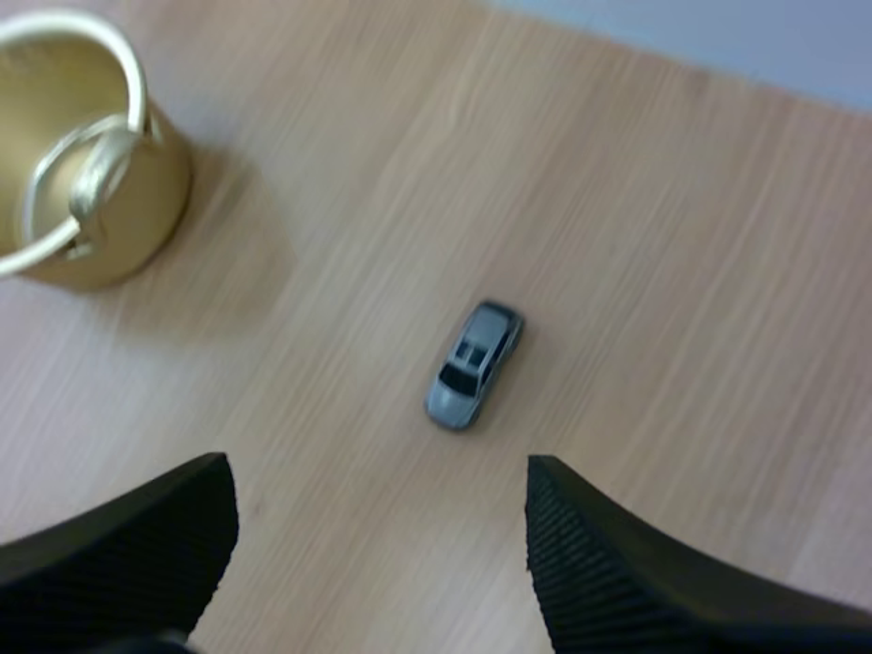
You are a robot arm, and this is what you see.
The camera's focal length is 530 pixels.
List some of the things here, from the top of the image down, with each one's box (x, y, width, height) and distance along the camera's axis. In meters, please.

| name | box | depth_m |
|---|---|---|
| gold metal cup | [0, 11, 192, 279] | 0.253 |
| gray toy car | [425, 301, 100, 130] | 0.251 |

